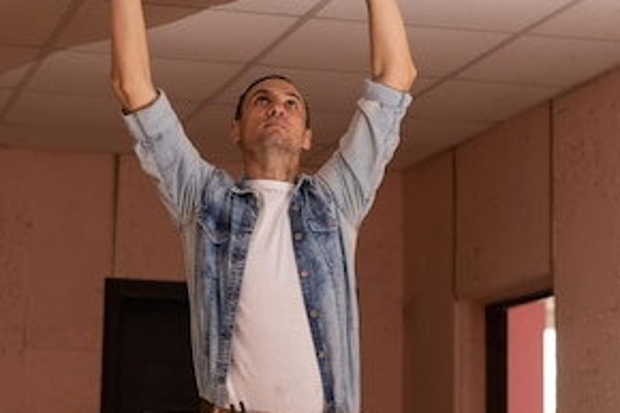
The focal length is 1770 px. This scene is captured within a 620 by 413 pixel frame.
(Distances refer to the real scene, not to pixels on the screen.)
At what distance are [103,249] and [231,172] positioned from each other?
2.24ft

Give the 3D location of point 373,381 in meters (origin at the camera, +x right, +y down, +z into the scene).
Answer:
(0.28, 0.79, 7.98)

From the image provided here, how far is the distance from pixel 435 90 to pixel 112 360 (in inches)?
82.2

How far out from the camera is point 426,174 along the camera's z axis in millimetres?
7832

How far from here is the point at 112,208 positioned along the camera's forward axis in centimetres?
777

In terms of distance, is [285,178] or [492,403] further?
[492,403]

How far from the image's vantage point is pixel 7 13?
5.49 meters

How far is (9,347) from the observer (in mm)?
7550

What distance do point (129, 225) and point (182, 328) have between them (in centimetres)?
51

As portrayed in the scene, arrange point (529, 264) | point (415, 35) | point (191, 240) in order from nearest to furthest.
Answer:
point (191, 240)
point (415, 35)
point (529, 264)

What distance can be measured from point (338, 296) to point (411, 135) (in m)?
3.98

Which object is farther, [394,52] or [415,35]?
[415,35]

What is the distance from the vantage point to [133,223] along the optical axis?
25.5 feet

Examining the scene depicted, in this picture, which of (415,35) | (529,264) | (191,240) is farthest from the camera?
(529,264)

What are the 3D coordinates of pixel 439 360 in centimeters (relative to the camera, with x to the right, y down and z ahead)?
(55, 65, 752)

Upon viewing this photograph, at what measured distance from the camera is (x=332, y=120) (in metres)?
7.00

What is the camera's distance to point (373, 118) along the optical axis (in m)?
3.52

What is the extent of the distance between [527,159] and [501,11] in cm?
146

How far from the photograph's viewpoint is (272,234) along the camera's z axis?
3353 mm

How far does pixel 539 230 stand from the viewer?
664cm

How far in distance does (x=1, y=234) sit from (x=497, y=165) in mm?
2176

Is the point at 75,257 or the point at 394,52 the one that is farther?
the point at 75,257

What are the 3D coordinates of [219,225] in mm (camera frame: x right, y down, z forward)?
(-174, 37, 3383)
